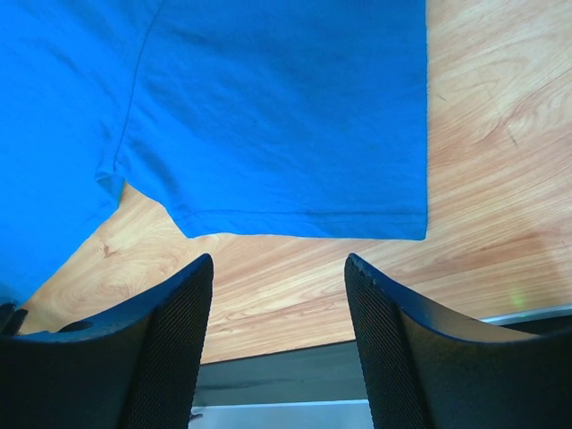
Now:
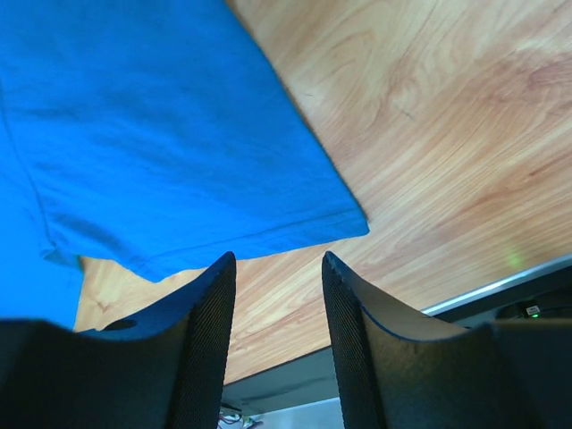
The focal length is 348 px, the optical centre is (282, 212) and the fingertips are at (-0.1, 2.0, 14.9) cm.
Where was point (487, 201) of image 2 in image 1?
[536, 237]
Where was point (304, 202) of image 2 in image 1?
[381, 195]
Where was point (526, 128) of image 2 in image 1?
out of view
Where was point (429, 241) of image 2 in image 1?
[467, 262]
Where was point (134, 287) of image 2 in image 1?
[157, 238]
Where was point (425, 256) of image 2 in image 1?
[456, 276]
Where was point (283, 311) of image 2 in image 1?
[294, 300]
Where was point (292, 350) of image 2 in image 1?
[277, 343]
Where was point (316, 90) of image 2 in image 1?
[451, 96]
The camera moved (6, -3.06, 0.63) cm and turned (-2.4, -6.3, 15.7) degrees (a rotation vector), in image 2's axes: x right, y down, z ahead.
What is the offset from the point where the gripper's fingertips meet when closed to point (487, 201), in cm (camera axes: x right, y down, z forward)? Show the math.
Match in image 1: (536, 237)
Lens distortion: small
With the camera's turn undone = (536, 237) rotated by (2.4, 6.3, -15.7) degrees = (595, 142)
Parallax in x = 595 − 487 = 108 px
Pixels from centre = 595 − 282 = 313 px
Depth = (focal length × move right − pixels from centre × move ahead) / parallax = (348 × 6 − 313 × 0.63) / 108 = (2088 − 197.19) / 108 = 1890.81 / 108 = 17.5 cm
Right of the camera ≈ 10.5 cm
Down from the camera ≈ -0.6 cm
From the fingertips = (right, down, depth) − fingertips = (10.5, -0.6, 17.5) − (-0.1, 2.0, 14.9) = (10.6, -2.6, 2.6) cm
Between the fingers? no
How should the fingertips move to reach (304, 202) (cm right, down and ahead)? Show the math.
Match in image 1: (381, 195)
Lens distortion: small
With the camera's turn undone = (381, 195) rotated by (2.4, 6.3, -15.7) degrees = (413, 147)
Parallax in x = 413 − 304 = 109 px
Pixels from centre = 413 − 282 = 131 px
Depth = (focal length × move right − pixels from centre × move ahead) / parallax = (348 × 6 − 131 × 0.63) / 109 = (2088 − 82.53) / 109 = 2005.47 / 109 = 18.4 cm
Right of the camera = (x − centre x) × depth / focal length = (304 − 282) × 18.4 / 348 = 1.2 cm
Down from the camera = (y − centre y) × depth / focal length = (202 − 212) × 18.4 / 348 = -0.5 cm
From the fingertips = (right, down, depth) − fingertips = (1.2, -0.5, 18.4) − (-0.1, 2.0, 14.9) = (1.3, -2.5, 3.5) cm
Between the fingers? no
